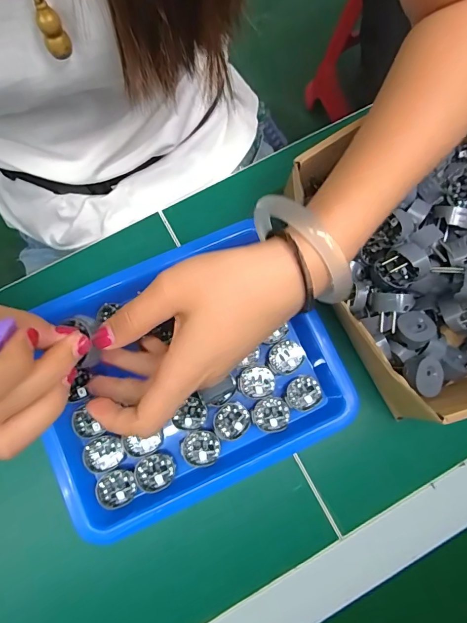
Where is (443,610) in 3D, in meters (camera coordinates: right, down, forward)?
(0.437, 0.625, 0.812)

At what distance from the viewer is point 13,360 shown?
0.166 metres

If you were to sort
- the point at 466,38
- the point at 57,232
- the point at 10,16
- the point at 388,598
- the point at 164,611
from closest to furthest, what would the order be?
the point at 10,16
the point at 466,38
the point at 164,611
the point at 57,232
the point at 388,598

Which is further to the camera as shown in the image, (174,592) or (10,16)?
(174,592)

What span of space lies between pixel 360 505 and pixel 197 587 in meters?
0.134

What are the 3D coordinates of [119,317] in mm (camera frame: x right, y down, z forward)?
(-59, 3, 201)

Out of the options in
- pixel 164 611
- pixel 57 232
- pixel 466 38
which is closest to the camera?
pixel 466 38

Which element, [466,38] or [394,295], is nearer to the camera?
[466,38]

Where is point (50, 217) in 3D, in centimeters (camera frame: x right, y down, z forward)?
(-17.4, -8.9, 36.9)

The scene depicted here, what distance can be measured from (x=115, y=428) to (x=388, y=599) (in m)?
0.952

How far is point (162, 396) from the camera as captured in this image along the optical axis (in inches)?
7.62

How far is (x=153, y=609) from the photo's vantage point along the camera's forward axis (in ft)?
0.904

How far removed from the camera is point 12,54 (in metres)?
0.182

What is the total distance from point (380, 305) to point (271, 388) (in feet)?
0.334

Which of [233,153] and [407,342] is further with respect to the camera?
[233,153]

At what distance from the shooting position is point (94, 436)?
288 millimetres

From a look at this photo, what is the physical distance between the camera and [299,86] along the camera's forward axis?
108.2cm

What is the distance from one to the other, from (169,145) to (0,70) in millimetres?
138

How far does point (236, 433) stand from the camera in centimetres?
29.1

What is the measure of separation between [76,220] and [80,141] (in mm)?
90

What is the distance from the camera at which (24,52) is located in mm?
183

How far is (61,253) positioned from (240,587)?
0.353 m

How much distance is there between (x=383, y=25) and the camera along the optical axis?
506 millimetres
